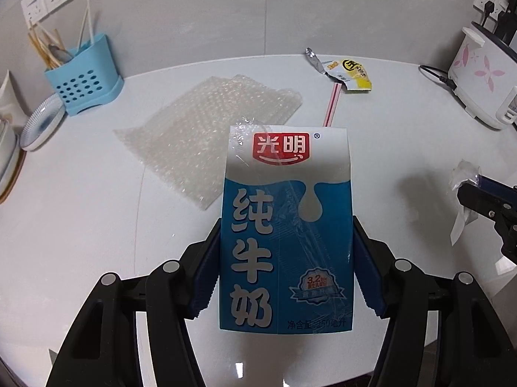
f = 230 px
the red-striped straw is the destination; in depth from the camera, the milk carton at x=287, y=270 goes farther
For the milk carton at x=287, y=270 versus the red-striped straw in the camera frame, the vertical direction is down.
